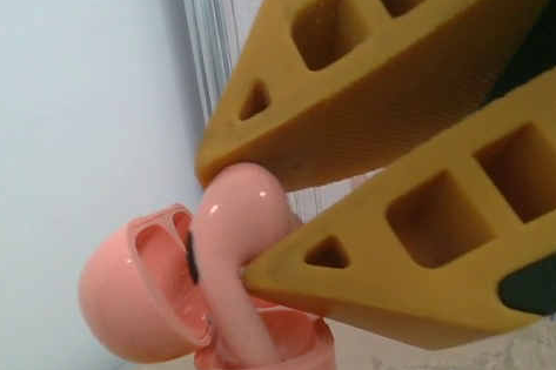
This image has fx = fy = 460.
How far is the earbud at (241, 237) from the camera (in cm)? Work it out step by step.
Actual size ≈ 2.8 cm
Edge pixels: (228, 350), (251, 163)
Size in the image = √((251 - 228)² + (350 - 163)²) = 188 px
Distance from the camera = focal length × actual size / size in the image = 460 × 2.8 / 188 = 6.9 cm
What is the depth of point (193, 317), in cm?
8.1
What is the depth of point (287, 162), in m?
0.076
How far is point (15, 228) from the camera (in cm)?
58.3
